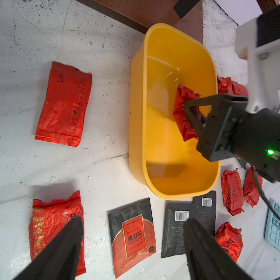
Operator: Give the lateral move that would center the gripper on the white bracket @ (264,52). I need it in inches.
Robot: right: 4.9 in
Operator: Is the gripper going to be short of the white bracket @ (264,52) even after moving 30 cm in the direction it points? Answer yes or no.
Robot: no
